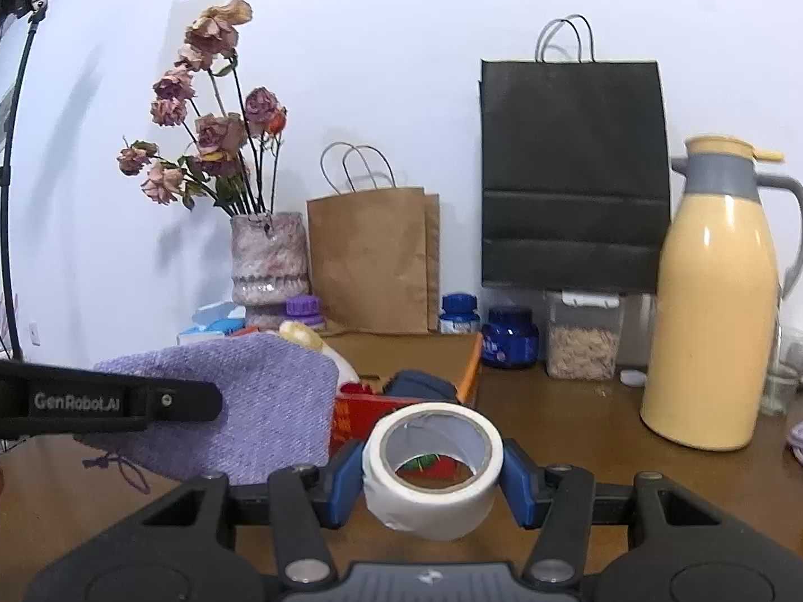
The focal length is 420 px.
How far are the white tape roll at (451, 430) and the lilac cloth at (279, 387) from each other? Approx. 0.11 m
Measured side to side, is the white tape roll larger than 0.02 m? Yep
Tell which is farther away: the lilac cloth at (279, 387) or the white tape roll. The lilac cloth
